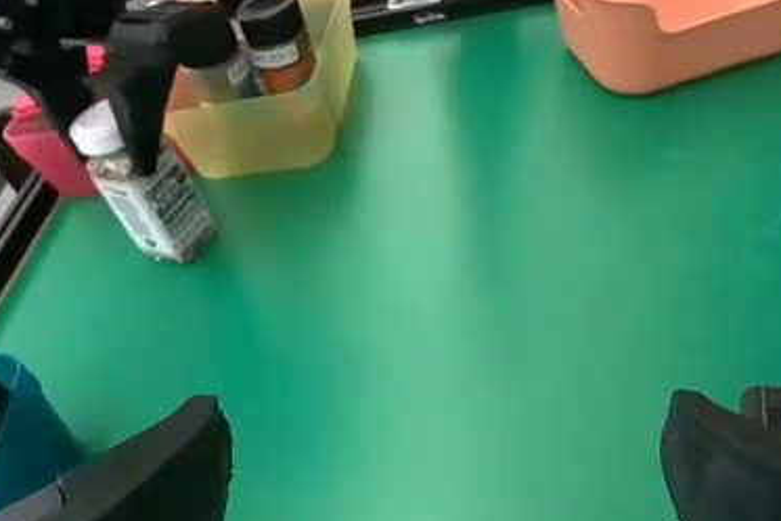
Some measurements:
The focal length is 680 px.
- Relative to the TCP, is the dark lid @ (273, 11) off to the right?
= Nope.
- What's the depth to the dark lid @ (273, 11)? Give it in centimetres. Round it.
= 46
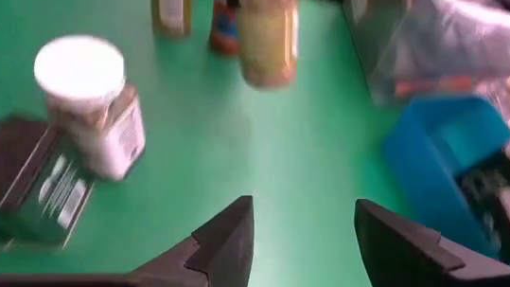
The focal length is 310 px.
- Relative to the TCP, is the dark lid @ (8, 161) off to the right?
= Nope.
- What's the depth to the small round jar @ (92, 102)? Give it in centimetres. Round it.
= 17
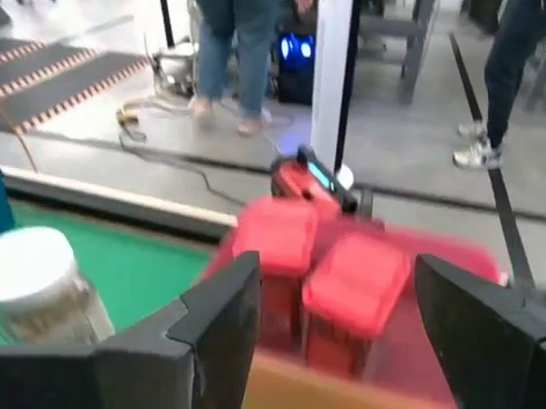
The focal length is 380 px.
- Relative to the TCP, is the white cap @ (19, 269) off to the right?
= Nope.
- What's the depth to the white cap @ (19, 269)? Give it in centimetres. Round it.
= 18
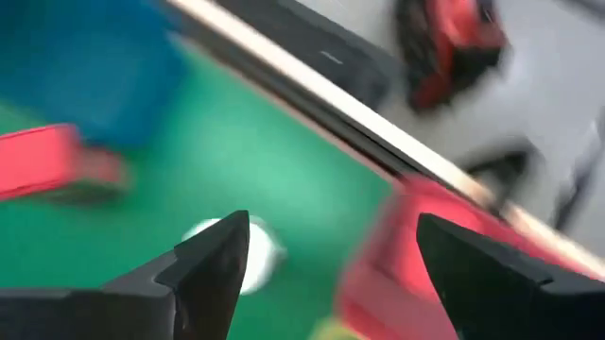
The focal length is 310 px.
- Relative to the TCP, is the red lid @ (39, 150) off to the right?
= Nope.
- What's the depth to the red lid @ (39, 150)? Give it in centimetres. Round it.
= 22
